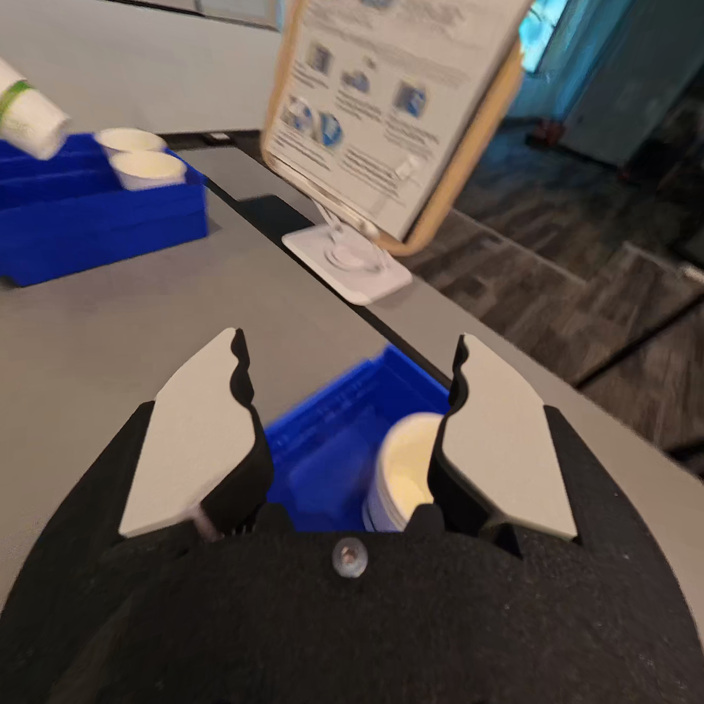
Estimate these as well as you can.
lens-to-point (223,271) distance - 49.0 centimetres
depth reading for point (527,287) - 206.6 centimetres
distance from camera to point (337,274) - 53.5 centimetres
